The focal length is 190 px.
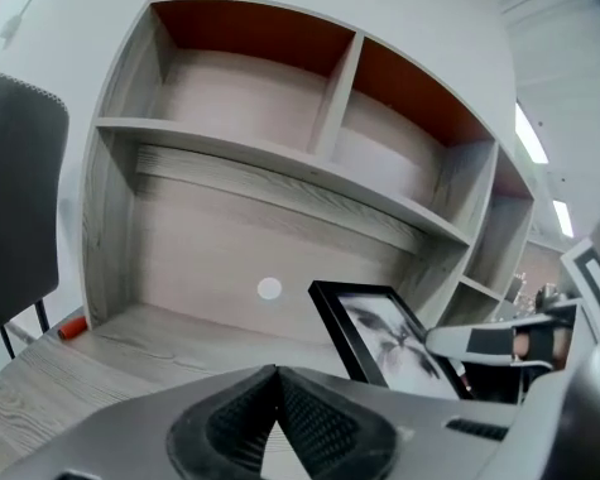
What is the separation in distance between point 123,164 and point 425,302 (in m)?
0.61

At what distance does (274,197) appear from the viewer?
33.6cm

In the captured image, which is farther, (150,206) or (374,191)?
(150,206)

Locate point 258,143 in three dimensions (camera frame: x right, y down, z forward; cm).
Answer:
(-4.4, -11.0, 20.5)

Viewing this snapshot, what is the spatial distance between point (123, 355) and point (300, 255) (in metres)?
0.36

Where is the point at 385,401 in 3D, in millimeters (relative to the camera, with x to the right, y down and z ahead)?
(36, 61, 57)

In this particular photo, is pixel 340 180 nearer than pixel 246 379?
No

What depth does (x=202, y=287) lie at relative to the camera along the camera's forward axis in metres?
0.35

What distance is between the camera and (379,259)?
41.2cm

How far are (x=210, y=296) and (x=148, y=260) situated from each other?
0.498ft

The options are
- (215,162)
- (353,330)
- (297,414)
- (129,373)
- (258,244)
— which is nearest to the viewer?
(297,414)

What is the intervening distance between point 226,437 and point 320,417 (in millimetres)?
39

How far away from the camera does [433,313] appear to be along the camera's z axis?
1.046ft

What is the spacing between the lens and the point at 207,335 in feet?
1.04

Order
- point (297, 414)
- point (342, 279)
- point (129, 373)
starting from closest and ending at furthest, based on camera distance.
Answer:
point (297, 414) < point (129, 373) < point (342, 279)

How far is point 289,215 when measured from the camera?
1.173 feet

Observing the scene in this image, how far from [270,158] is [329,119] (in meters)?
0.09

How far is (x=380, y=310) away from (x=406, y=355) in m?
0.05

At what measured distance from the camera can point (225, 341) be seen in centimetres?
32.3

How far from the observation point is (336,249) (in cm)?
38.9

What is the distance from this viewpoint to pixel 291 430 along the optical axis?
0.07 m

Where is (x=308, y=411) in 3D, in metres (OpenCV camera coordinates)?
(0.006, 0.075, 0.064)

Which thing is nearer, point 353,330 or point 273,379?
point 273,379
